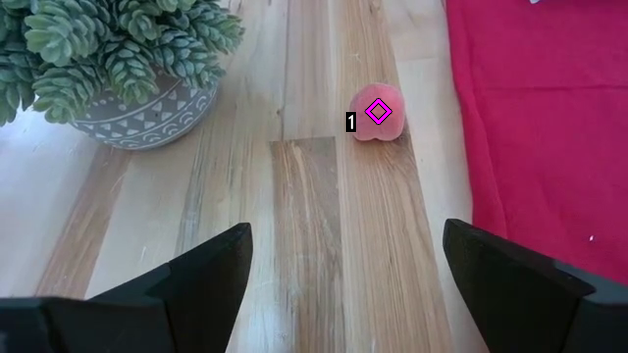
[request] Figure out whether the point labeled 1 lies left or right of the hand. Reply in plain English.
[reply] The side of the gripper that the point labeled 1 is on is the right.
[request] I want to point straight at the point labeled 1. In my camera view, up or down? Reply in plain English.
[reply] To point straight at the point labeled 1, the robot's hand shifts in its camera picture up.
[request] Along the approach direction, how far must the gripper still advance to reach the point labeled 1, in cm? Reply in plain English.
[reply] To be level with the point labeled 1, the gripper must still advance 7.6 cm.
